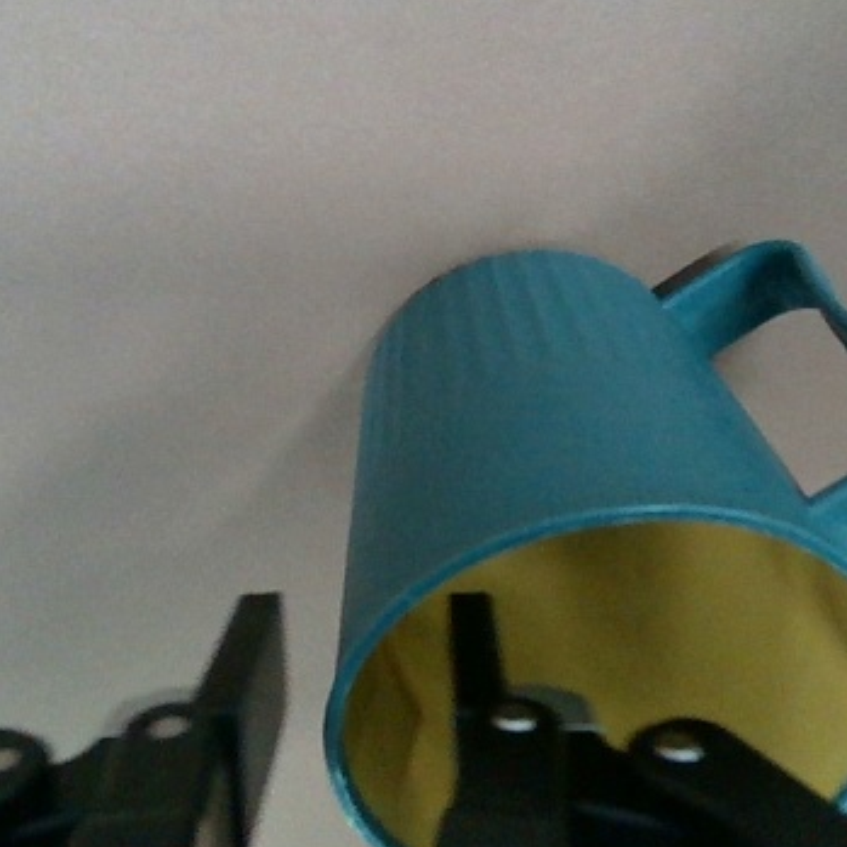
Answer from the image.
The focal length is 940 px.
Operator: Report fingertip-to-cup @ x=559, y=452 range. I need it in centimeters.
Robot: 5.3 cm away.
